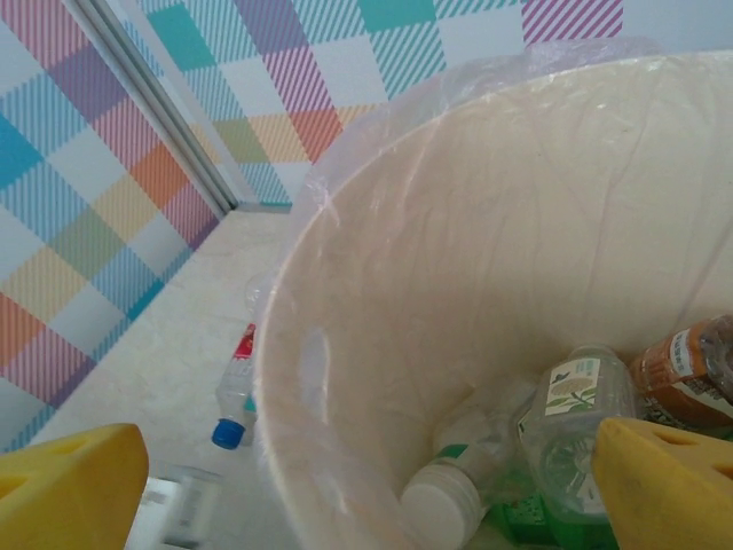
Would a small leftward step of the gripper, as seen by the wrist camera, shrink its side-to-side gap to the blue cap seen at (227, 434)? yes
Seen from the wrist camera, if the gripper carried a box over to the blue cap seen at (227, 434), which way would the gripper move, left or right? left
